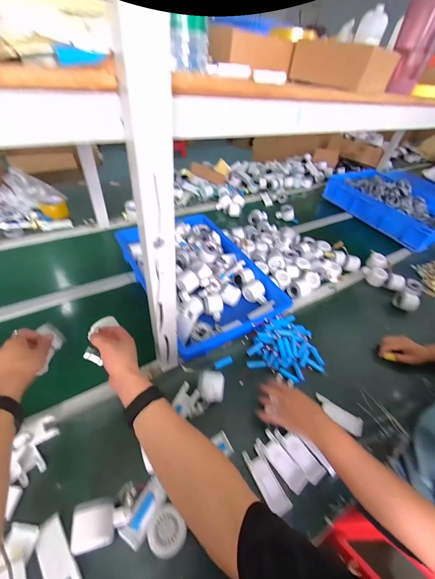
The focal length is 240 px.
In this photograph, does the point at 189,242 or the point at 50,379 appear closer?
the point at 50,379

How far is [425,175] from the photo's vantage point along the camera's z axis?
184.3cm

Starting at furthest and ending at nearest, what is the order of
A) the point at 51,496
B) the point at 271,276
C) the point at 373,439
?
the point at 271,276 → the point at 373,439 → the point at 51,496

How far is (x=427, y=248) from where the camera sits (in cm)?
114.6

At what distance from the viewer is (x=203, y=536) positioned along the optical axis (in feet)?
0.985

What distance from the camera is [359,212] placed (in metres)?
1.334

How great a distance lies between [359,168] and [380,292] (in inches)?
60.84

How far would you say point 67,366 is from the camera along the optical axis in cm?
70.6

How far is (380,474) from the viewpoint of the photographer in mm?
382

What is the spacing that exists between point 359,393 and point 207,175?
134.7 cm

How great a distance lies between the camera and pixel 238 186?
1496 millimetres

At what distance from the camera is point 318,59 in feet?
1.407

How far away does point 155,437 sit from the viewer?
357 millimetres

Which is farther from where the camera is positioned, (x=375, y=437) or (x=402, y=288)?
(x=402, y=288)

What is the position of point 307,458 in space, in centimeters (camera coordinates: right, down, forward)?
(18.6, 35.0, 50.4)

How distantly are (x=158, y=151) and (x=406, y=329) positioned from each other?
35.98 inches

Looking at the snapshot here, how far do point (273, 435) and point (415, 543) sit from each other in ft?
0.813

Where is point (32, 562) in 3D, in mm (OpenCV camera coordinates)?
(-279, 413, 367)

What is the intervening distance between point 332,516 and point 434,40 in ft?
3.168

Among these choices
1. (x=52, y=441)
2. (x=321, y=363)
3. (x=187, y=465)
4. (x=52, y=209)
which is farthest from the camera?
(x=52, y=209)

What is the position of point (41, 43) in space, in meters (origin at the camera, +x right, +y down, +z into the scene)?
(-0.155, -0.216, 0.213)

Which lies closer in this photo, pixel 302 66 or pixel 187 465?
pixel 187 465

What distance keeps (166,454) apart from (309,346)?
475mm
